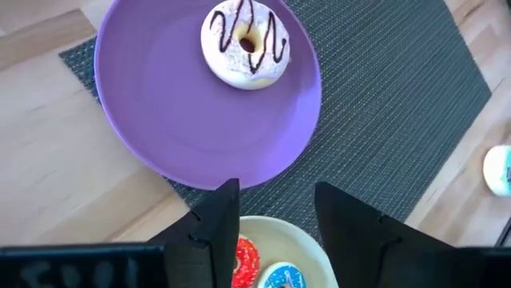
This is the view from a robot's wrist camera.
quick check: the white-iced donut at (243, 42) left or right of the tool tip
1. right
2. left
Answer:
2.
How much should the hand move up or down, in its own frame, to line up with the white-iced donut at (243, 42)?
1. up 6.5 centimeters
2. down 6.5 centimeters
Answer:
1.
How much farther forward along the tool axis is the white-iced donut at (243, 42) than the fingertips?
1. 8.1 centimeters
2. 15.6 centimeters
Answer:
2.
